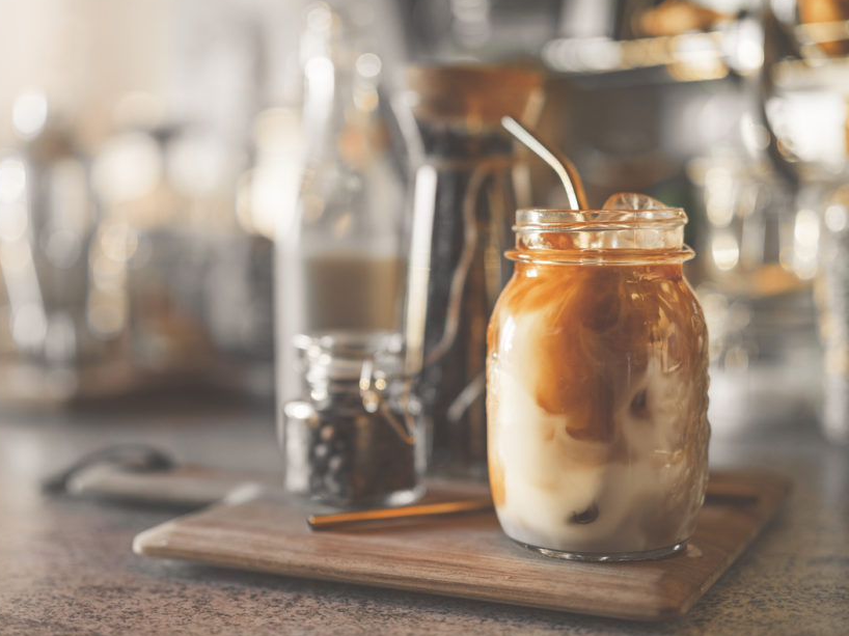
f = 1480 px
Find the bigger object: the glass canister near column 462, row 242 or the glass bottle near column 337, row 203.
=> the glass bottle
So how far away from us is the glass bottle near column 337, row 203 in this picture? Say it as you would aloud.
=> seventy-eight centimetres
distance from camera to the jar of dark beans near column 354, row 423? Say it as you would aloud.
=> fifty-nine centimetres
The metal clasp on jar — how wide is it in reality? Say it as you would aloud.
=> two centimetres
gripper aperture needed for the jar of dark beans near column 354, row 423? Say it as you would aloud.
=> six centimetres
